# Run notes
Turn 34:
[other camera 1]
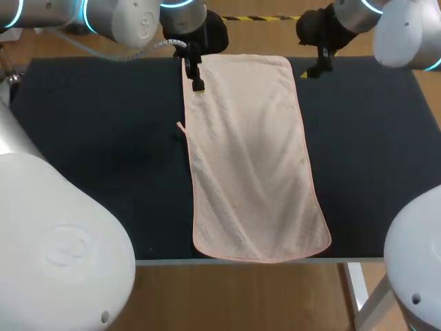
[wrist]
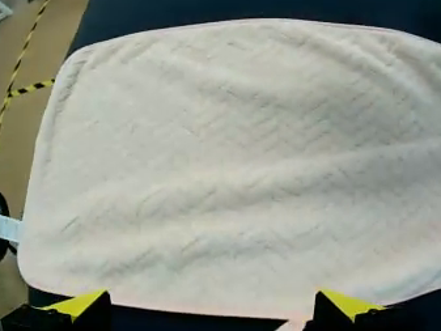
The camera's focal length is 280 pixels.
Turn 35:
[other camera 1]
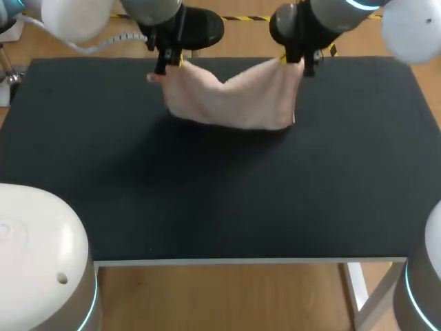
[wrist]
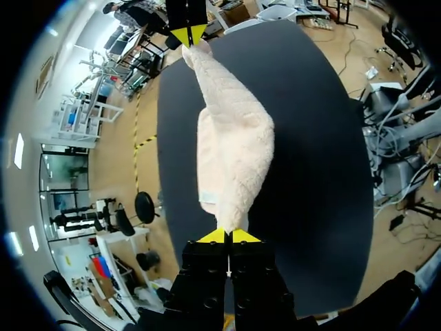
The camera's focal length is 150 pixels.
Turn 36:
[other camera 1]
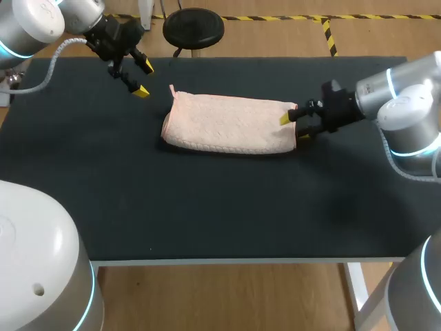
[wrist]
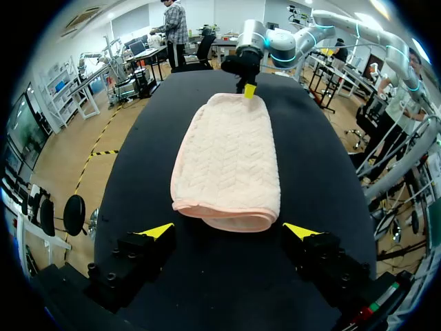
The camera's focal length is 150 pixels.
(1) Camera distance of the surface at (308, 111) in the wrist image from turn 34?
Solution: 10.3 inches
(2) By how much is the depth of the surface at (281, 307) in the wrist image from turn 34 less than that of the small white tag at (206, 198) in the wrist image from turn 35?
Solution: 7.4 inches
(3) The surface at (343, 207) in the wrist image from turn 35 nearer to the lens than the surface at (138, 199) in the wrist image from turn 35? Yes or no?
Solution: Yes
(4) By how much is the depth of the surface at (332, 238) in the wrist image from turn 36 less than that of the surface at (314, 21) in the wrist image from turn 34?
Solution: 8.7 inches
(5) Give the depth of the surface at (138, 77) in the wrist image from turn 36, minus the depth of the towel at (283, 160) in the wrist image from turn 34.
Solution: 51.5 inches
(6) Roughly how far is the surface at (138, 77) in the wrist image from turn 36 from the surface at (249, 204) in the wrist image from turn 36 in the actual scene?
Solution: 94.4 inches
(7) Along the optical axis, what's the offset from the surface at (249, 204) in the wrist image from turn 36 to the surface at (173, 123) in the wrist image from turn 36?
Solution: 6.8 inches
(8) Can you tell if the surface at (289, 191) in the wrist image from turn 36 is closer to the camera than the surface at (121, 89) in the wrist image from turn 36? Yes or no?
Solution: Yes
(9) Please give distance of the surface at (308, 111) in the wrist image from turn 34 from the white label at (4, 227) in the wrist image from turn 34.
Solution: 15.4 inches
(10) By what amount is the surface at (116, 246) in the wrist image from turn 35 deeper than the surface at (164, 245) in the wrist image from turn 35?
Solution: 25.5 inches
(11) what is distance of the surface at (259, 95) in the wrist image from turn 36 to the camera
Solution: 18.5 inches
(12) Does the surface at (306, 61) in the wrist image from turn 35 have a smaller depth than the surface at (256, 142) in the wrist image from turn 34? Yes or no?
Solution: No
